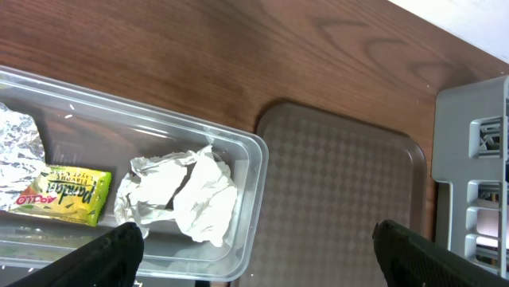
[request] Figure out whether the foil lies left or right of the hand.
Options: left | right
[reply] left
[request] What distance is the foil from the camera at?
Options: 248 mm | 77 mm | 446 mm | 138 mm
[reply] 248 mm
